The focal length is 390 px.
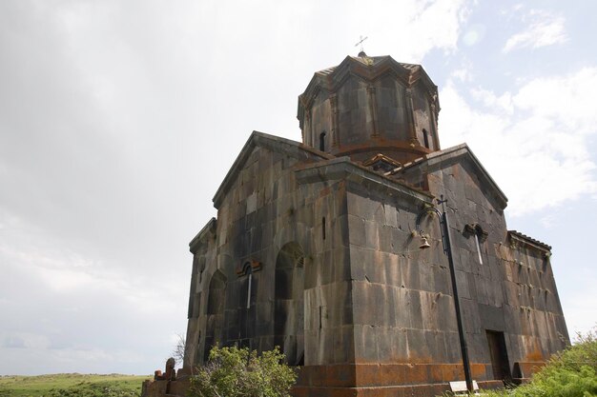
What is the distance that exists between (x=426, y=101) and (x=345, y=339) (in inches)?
440

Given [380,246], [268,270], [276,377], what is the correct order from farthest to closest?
[268,270] → [380,246] → [276,377]

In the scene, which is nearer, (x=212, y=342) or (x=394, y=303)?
(x=394, y=303)

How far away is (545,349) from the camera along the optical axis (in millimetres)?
11859

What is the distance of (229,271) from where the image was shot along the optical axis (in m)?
11.4

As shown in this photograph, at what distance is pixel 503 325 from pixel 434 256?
3.39 meters

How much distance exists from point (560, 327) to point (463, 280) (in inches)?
252

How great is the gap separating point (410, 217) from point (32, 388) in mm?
54675

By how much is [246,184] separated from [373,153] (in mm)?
4436

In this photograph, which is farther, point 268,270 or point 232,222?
point 232,222

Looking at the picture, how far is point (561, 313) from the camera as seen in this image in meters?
13.7

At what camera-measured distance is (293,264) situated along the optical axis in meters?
9.67

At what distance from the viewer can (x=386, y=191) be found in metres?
8.71

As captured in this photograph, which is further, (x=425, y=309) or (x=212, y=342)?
(x=212, y=342)

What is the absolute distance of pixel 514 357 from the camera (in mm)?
10445

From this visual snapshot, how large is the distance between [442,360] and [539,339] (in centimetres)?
576

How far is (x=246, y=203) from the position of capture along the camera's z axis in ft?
37.9

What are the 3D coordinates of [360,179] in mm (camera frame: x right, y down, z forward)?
(1307, -399, 8234)

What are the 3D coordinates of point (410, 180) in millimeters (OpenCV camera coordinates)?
(3024, -489, 10625)

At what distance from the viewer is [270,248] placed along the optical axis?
9.93 m

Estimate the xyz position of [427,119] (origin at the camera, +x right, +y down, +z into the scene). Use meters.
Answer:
(4.87, -2.98, 14.84)

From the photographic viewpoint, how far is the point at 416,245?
887 cm

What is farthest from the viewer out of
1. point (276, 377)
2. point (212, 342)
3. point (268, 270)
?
point (212, 342)
